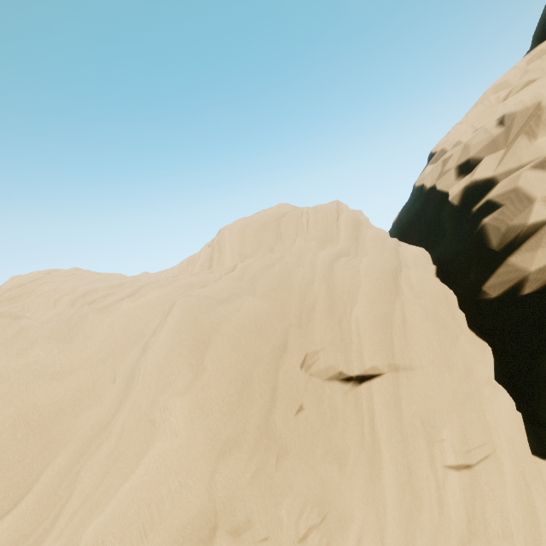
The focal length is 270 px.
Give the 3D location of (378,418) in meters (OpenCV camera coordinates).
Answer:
(3.15, 4.35, 8.16)

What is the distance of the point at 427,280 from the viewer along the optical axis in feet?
36.7

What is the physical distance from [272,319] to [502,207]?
8973 millimetres

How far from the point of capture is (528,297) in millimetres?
9203

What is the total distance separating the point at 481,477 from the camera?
23.7 feet

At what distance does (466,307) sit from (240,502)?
10261 mm

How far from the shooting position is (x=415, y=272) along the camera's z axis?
11328 millimetres

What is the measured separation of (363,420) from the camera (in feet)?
27.4

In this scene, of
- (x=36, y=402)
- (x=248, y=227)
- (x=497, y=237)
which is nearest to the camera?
(x=36, y=402)

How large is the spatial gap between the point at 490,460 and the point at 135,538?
28.6ft

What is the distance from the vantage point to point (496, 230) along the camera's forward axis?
31.9ft

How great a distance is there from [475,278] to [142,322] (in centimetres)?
1187

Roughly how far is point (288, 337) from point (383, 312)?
3304 millimetres

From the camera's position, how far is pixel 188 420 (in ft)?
20.4

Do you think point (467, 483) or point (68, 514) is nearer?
point (68, 514)

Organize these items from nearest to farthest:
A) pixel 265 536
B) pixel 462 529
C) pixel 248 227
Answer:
1. pixel 265 536
2. pixel 462 529
3. pixel 248 227

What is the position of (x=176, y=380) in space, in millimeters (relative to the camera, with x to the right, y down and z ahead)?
(-2344, 2613, 6609)

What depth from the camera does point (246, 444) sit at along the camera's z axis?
631 centimetres

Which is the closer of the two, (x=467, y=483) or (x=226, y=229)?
(x=467, y=483)

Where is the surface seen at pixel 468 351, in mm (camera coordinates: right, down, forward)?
(6533, 2633, 9109)

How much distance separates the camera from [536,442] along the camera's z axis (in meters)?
10.6

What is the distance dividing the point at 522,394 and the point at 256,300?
10.9m

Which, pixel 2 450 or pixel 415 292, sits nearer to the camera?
pixel 2 450
